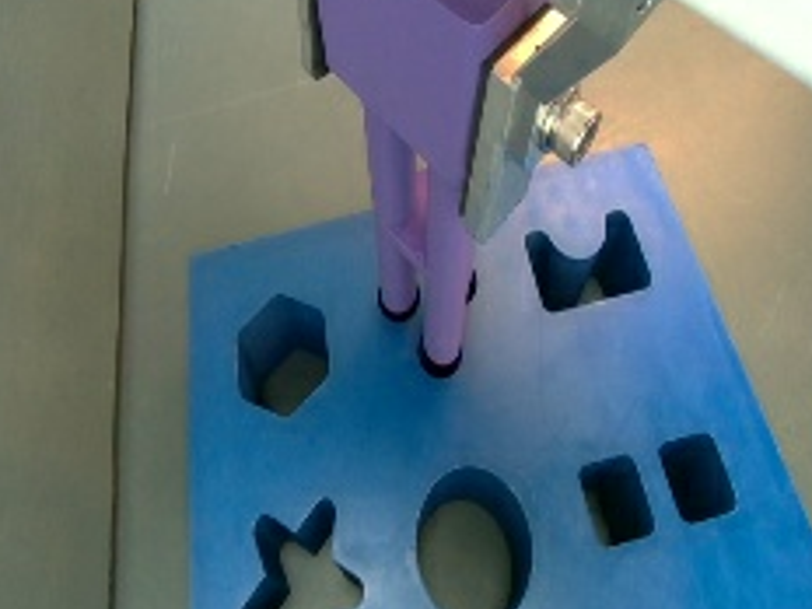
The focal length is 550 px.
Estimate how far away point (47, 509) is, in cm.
24.0
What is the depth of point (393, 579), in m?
0.20
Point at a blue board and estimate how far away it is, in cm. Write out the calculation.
Position in the image: (621, 446)
Endpoints: (190, 411), (757, 411)
Size in the image = 757 - 190 = 567 px
Real size ≈ 23.1 cm
Depth = focal length * real size / size in the image = 550 * 23.1 / 567 = 22.4 cm
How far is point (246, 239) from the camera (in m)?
0.32
